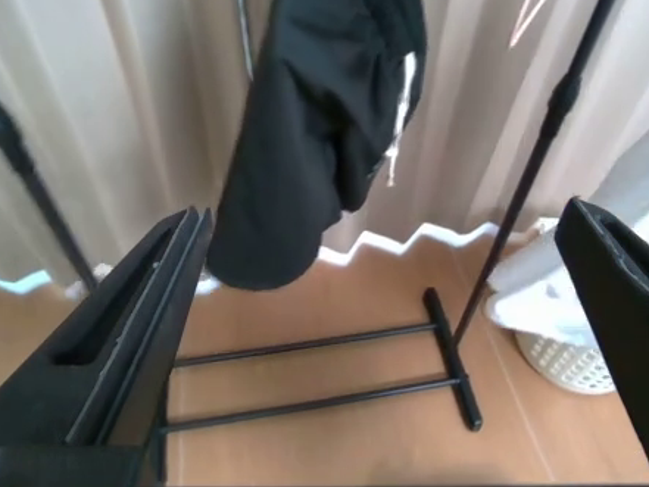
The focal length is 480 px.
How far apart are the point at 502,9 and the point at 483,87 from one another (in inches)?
7.78

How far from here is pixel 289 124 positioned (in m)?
0.47

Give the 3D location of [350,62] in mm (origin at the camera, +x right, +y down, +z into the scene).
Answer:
(28, -188, 498)

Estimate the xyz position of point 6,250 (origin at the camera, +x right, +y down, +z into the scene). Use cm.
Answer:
(-84.2, 2.0, 130.9)

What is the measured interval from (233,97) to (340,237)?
0.56 m

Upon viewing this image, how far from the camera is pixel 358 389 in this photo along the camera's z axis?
1.28m

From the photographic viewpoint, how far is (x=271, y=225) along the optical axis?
0.56 meters

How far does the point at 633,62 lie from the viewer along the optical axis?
1.15 m

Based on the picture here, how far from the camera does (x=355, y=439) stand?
3.924ft

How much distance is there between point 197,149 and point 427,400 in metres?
0.86

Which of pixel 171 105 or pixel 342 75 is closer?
pixel 342 75

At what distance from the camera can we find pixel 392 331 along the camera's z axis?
137.3 cm

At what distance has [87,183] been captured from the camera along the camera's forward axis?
1.16m

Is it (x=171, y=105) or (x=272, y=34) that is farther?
(x=171, y=105)

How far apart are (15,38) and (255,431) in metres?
0.98

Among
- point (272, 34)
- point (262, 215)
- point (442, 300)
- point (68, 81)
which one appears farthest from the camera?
point (442, 300)

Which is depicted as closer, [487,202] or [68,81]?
[68,81]

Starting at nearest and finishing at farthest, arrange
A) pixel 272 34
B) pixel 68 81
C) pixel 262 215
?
pixel 272 34 < pixel 262 215 < pixel 68 81

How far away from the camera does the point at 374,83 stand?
1.744ft

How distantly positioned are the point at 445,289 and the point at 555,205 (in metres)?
0.47

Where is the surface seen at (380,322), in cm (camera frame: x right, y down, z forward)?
(16.5, 23.3, 141.1)

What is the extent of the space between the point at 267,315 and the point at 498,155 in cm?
80.6

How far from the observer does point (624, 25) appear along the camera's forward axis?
106.6cm
